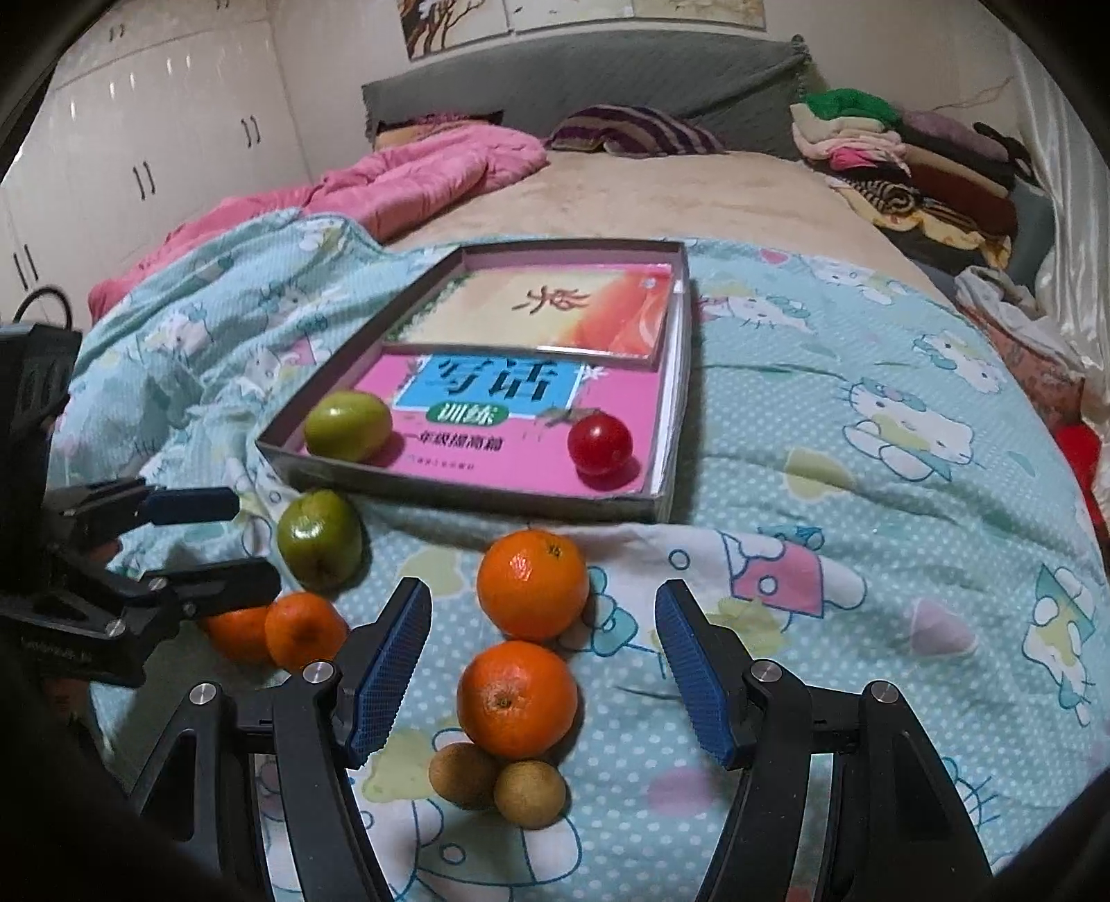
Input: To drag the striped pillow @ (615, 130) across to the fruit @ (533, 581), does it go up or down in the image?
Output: down
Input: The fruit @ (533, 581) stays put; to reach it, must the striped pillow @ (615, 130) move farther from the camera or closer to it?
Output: closer
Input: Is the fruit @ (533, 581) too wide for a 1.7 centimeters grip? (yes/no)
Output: Yes.
